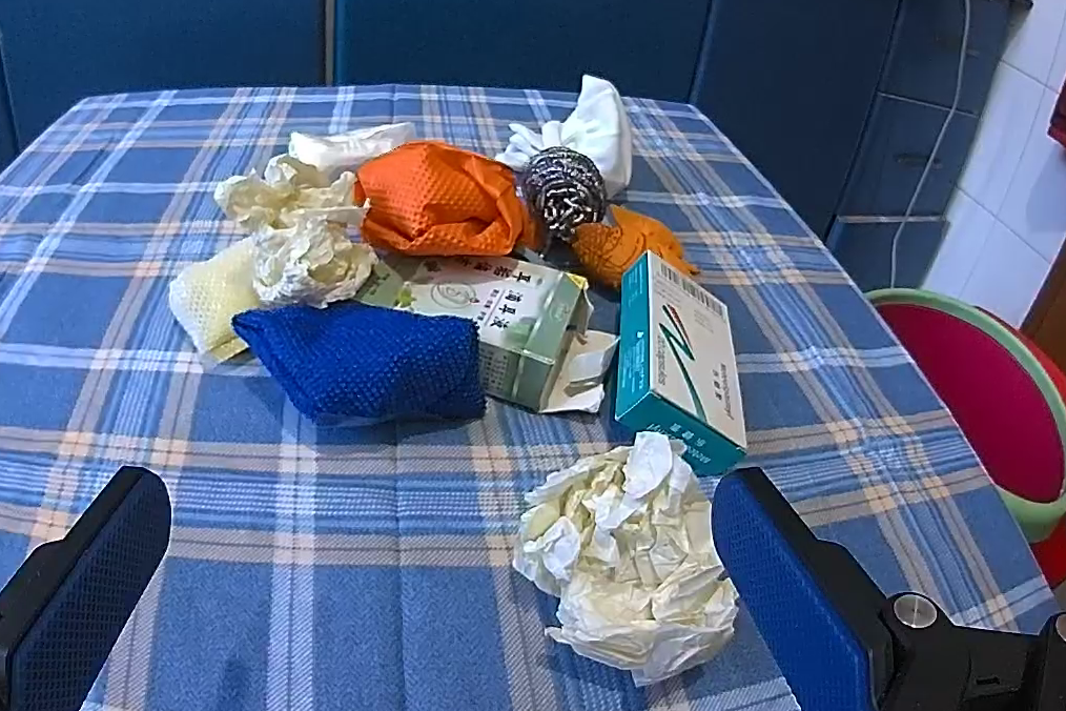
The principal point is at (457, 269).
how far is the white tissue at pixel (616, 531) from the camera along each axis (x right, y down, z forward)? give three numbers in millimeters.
42, 62, 151
